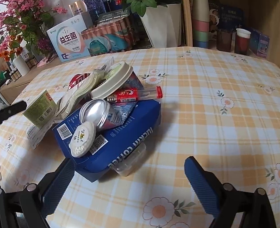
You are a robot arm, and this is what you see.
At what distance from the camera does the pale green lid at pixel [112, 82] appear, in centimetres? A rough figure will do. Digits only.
20
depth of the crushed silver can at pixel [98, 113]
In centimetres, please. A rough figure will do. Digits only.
18
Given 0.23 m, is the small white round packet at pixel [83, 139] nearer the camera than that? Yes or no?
yes
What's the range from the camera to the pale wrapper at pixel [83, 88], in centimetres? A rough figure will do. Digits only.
21
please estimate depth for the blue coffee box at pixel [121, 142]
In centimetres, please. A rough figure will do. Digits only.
17
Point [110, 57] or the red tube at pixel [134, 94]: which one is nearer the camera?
red tube at pixel [134, 94]
